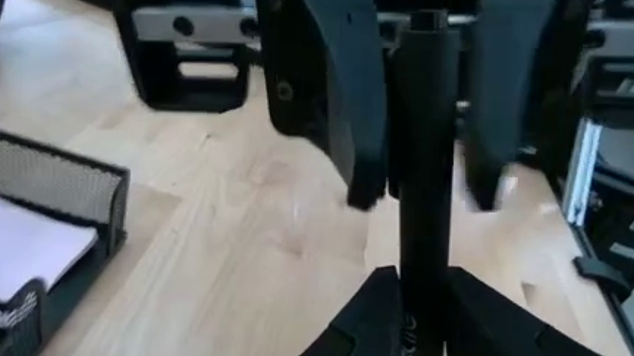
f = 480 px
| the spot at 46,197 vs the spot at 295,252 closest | the spot at 46,197 |
